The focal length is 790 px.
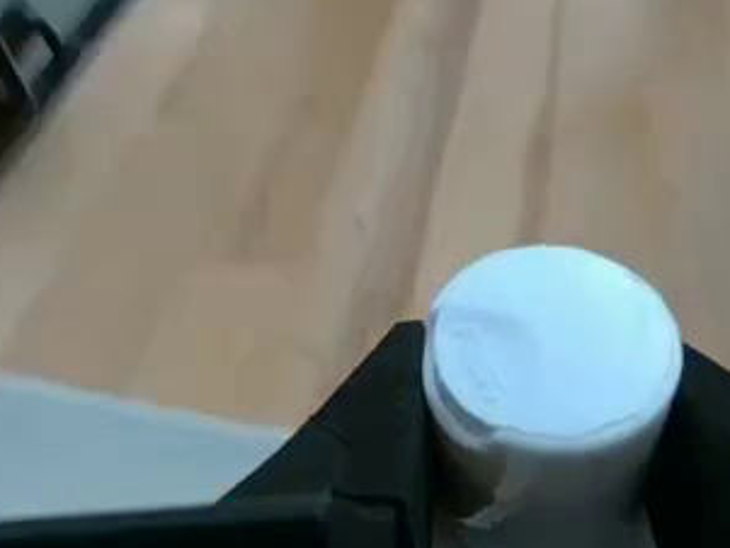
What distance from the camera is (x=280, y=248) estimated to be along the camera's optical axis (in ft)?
1.08

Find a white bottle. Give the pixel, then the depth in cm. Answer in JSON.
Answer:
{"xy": [551, 379], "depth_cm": 8.0}

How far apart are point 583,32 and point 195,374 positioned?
0.903ft

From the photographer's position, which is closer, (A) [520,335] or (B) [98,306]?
(A) [520,335]

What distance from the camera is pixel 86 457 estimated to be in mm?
221

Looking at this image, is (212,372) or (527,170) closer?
(212,372)

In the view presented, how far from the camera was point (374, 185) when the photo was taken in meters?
0.35

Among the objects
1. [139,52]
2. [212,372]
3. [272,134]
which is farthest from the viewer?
[139,52]

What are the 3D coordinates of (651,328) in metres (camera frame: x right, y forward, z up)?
(0.032, 0.084, -0.006)

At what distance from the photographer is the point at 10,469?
0.716 ft

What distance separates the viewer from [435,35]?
1.365ft

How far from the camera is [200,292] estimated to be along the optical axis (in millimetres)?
317

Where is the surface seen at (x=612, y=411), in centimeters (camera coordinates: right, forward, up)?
(2.5, 7.7, -1.4)

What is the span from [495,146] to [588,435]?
29.9cm

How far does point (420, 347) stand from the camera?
9.6cm

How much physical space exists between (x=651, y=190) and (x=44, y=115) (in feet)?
0.93

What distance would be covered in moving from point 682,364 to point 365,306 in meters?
0.23

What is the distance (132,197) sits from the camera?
1.144 feet
